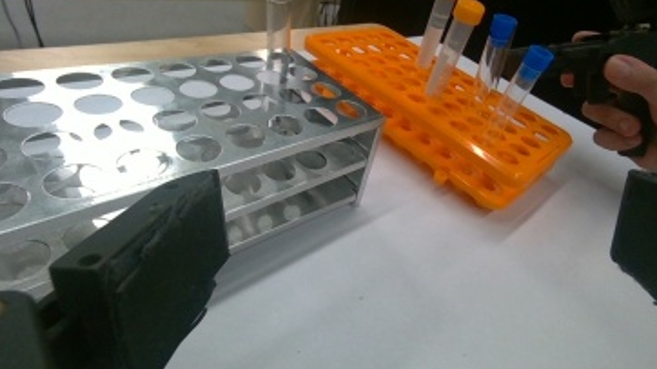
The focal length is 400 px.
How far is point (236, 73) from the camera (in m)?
0.234
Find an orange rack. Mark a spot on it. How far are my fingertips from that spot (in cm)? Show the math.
Where the fingertips would meet: pixel (412, 183), depth ≈ 11.2 cm
Orange rack: pixel (434, 126), depth ≈ 30.6 cm
Ahead = object depth − fingertip depth = 30.6 − 11.2 = 19.4 cm
Right of the fingertips ≈ 3.5 cm
Down from the fingertips ≈ -4.1 cm
Distance = √(ahead² + right² + down²) = √(19.4² + 3.5² + (-4.1)²) = 20.1 cm
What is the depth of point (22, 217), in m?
0.128
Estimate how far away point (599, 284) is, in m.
0.283
